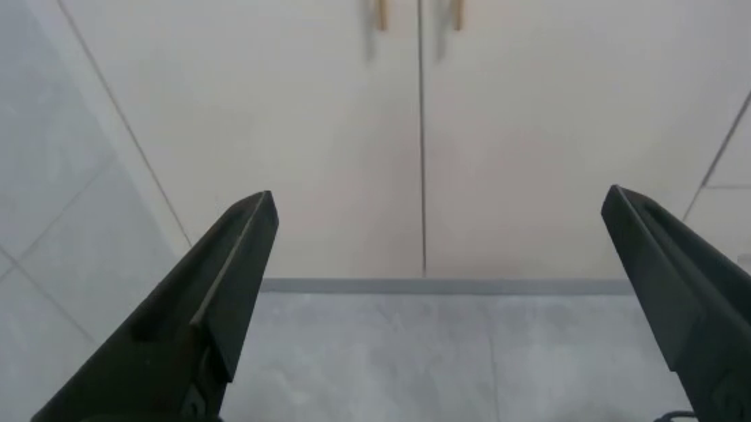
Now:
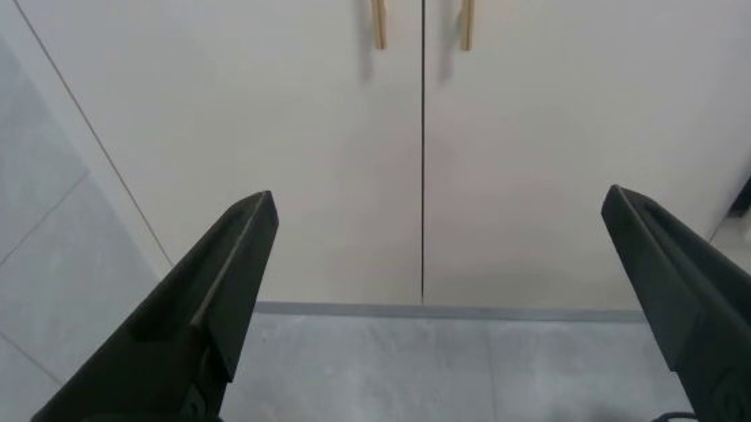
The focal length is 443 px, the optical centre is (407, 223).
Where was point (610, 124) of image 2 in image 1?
[593, 98]
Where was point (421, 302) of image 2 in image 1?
[422, 275]
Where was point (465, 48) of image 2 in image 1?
[459, 27]
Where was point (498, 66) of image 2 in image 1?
[488, 44]
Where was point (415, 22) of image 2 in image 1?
[413, 6]
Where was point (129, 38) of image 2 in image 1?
[156, 26]
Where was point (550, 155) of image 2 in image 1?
[539, 129]
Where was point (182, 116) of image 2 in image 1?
[202, 98]
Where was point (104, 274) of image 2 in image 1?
[128, 249]
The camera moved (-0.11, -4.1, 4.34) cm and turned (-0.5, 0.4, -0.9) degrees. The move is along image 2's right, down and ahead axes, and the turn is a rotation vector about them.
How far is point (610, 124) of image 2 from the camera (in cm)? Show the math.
In image 1: (593, 98)
Lens distortion: small
Corrected for the turn = (593, 98) rotated by (0.5, -0.4, 0.9) degrees = (592, 97)
Shift in y = 97 − 124 = -27 px
Pixels from centre = 97 − 223 = -126 px
Depth = (focal length × move down − pixels from centre × move ahead) / shift = (443 × (-4.1) − (-126) × 4.34) / (-27) = (-1816.3 − (-546.84)) / (-27) = -1269.46 / (-27) = 47.0 cm
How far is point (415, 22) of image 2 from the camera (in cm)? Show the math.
In image 1: (413, 6)
Lens distortion: small
Corrected for the turn = (413, 6) rotated by (0.5, -0.4, 0.9) degrees = (413, 1)
Shift in y = 1 − 22 = -21 px
Pixels from centre = 1 − 223 = -222 px
Depth = (focal length × move down − pixels from centre × move ahead) / shift = (443 × (-4.1) − (-222) × 4.34) / (-21) = (-1816.3 − (-963.48)) / (-21) = -852.82 / (-21) = 40.6 cm
